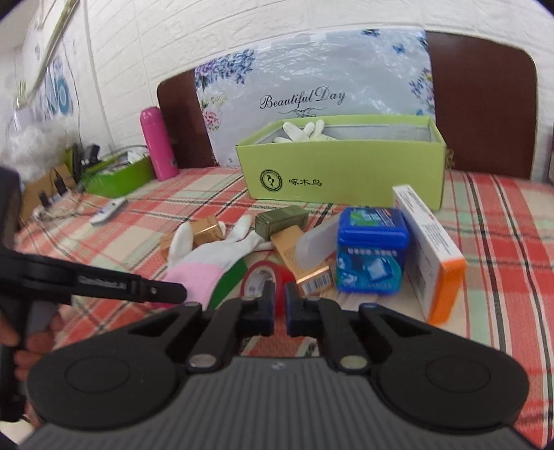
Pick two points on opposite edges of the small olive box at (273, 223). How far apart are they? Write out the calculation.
True span ≈ 6.2 cm
Endpoints: (255, 229), (308, 214)
Span in the image = sqrt((308 - 255)^2 + (229 - 214)^2) = 55 px
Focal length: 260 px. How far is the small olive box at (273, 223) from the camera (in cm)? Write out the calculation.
Depth = focal length * true span / span in the image = 260 * 6.2 / 55 = 29.3 cm
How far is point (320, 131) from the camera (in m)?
0.42
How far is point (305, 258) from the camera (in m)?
0.20
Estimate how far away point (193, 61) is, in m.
0.50
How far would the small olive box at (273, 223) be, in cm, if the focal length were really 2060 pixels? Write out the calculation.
Depth = focal length * true span / span in the image = 2060 * 6.2 / 55 = 232.2 cm
